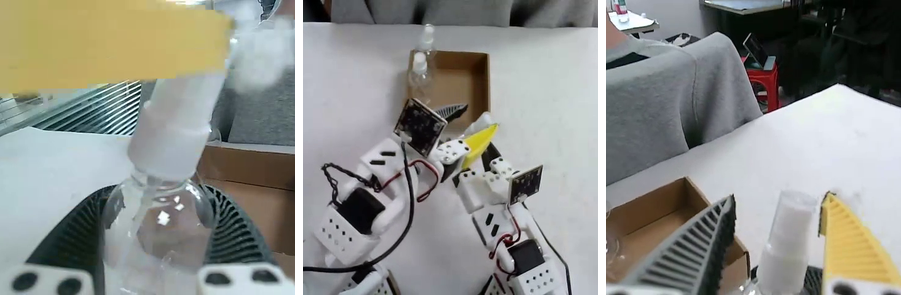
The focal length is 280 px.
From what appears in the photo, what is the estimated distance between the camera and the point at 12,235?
40.6 centimetres

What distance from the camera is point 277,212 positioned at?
1.180 ft

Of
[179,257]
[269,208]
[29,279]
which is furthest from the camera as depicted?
[269,208]

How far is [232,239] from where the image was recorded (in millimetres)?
89

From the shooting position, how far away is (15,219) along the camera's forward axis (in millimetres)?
439

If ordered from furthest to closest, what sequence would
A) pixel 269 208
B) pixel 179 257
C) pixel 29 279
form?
1. pixel 269 208
2. pixel 179 257
3. pixel 29 279

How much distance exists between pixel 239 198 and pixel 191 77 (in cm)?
35.2

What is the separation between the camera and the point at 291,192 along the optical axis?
0.387 m

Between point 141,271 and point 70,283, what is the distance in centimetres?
3.6

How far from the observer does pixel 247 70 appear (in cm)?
43.3

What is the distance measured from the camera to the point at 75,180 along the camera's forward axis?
20.16 inches

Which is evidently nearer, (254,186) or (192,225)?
(192,225)

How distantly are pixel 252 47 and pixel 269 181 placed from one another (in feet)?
0.670

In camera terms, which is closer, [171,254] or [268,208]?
[171,254]

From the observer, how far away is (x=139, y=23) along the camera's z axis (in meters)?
0.063

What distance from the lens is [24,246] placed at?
38.0 centimetres

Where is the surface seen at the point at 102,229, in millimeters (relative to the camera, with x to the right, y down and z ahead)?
(-16, 30, 103)

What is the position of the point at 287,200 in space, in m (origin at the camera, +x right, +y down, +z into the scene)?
(0.194, 0.073, 0.375)

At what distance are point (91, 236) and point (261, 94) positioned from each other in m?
0.421

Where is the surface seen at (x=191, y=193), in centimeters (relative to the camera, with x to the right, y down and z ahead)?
(1.6, 1.7, 10.0)

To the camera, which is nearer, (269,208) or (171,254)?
(171,254)

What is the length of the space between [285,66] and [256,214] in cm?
22.4

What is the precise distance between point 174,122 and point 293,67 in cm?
40.1
